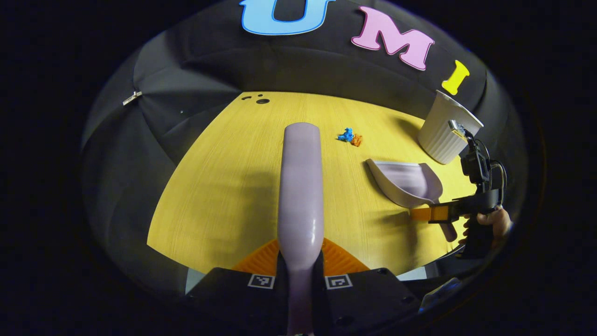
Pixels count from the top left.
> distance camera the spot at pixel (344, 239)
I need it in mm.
212 millimeters.
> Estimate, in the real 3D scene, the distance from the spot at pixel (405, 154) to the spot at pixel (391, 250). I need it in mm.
310 millimeters.
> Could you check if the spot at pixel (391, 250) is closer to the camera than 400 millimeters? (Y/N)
Y.
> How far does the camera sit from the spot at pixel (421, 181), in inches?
11 inches.
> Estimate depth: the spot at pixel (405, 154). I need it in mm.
358 millimeters.
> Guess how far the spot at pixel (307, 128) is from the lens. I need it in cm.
13 centimeters.
